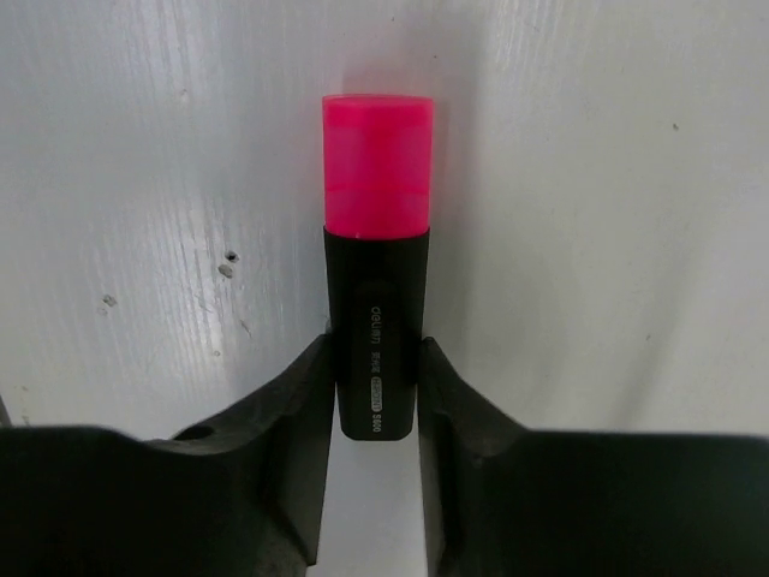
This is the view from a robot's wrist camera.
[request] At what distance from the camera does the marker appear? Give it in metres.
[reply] About 0.104 m.
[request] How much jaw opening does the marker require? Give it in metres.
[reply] About 0.026 m.
